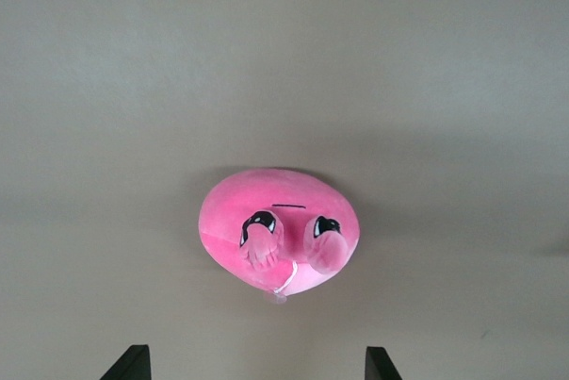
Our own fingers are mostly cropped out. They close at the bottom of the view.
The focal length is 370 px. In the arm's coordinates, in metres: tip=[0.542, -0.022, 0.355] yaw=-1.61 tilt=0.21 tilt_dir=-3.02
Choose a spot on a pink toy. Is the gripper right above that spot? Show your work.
Pink toy: at (279, 228)
Going straight down, the gripper lands at: (262, 246)
Gap right in the image ≈ 0.017 m
Gap up in the image ≈ 0.009 m
Image right, in the arm's axes = (cos(yaw), sin(yaw)) = (cos(-1.61), sin(-1.61)) = (-0.039, -0.999)
Image up, in the arm's axes = (-sin(yaw), cos(yaw)) = (0.999, -0.039)
Move = gap right × image right + gap up × image up = 0.017 × (-0.039, -0.999) + 0.009 × (0.999, -0.039) = (0.008, -0.017) m
New position = tip + move = (0.542, -0.022) + (0.008, -0.017) = (0.550, -0.039) m
Length of the move = √(0.008² + (-0.017)²) = 0.019 m
Lined up (within 0.02 m)? 0.019 < 0.02, so yes
